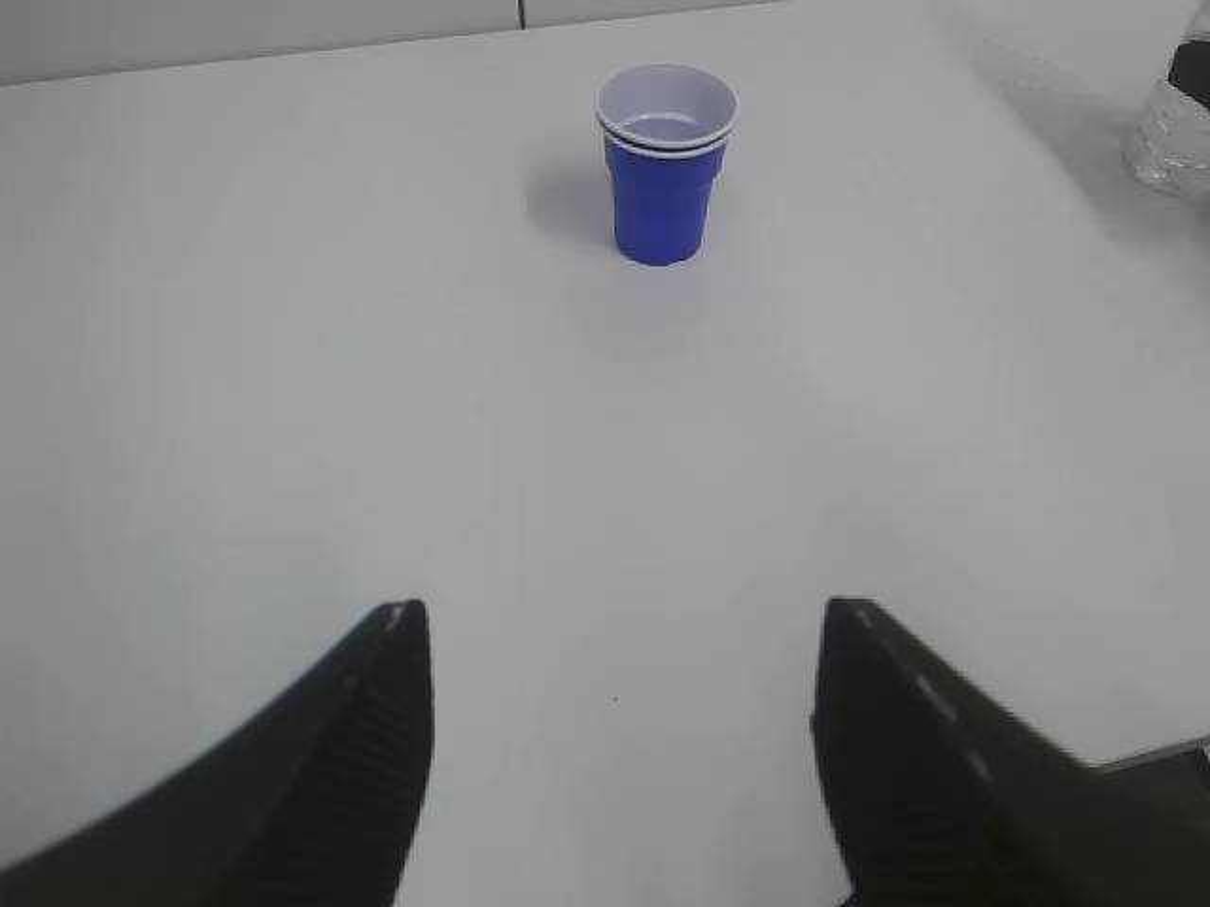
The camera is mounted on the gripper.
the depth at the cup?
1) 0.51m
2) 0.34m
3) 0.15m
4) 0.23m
1
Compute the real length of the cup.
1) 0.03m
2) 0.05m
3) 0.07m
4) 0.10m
4
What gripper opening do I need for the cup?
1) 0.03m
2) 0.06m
2
